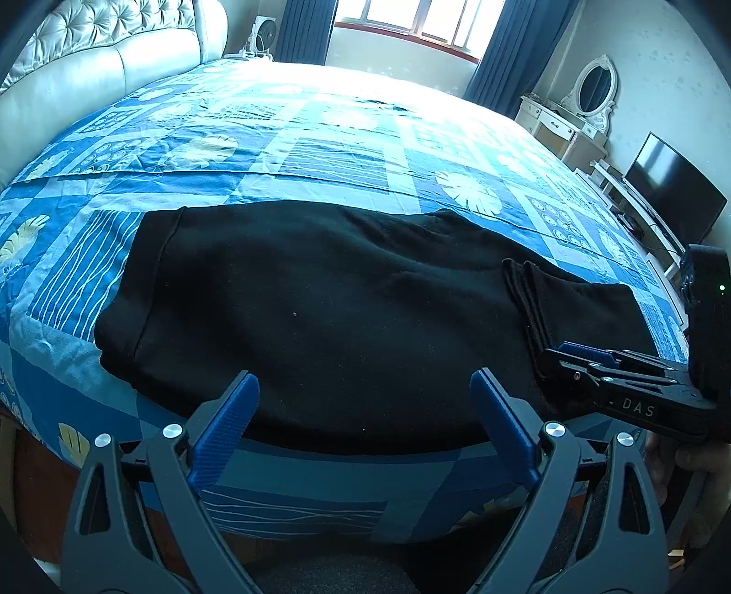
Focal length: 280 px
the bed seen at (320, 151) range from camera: 39 centimeters.
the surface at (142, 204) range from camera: 24 centimeters.
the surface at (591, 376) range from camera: 12 centimeters.
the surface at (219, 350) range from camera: 15 centimeters.
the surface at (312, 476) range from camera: 15 centimeters.
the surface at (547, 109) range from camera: 181 centimeters.
